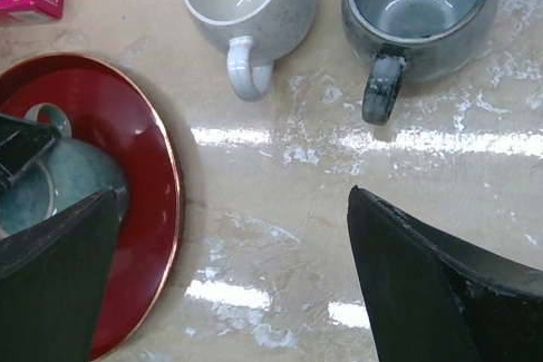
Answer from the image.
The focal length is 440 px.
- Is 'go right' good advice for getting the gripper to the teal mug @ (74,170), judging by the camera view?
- no
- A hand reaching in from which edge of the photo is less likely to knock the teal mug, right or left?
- right
